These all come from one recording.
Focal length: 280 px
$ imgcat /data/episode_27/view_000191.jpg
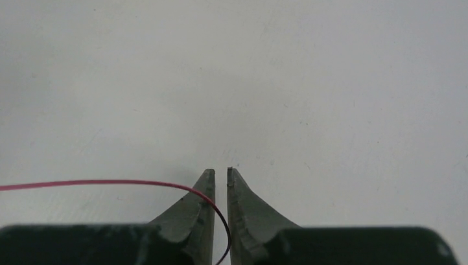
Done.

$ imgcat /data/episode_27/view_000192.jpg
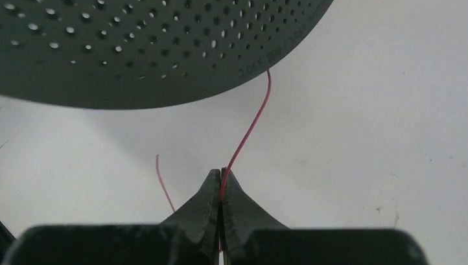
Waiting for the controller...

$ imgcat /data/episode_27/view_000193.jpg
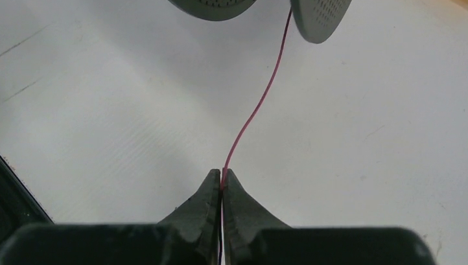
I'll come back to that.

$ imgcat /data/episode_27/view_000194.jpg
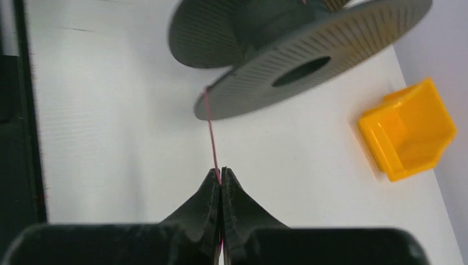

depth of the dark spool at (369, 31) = 18.2 centimetres.
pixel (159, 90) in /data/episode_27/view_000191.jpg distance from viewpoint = 24.1 centimetres.
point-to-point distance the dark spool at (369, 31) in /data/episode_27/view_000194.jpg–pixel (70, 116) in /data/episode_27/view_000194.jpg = 26.4 centimetres.
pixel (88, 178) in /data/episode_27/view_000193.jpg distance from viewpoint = 23.2 centimetres.
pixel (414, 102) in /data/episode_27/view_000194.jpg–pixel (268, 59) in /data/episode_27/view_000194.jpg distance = 50.6 centimetres.
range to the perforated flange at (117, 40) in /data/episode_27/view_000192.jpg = 12.2 centimetres.
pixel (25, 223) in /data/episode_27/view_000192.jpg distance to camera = 26.5 centimetres.
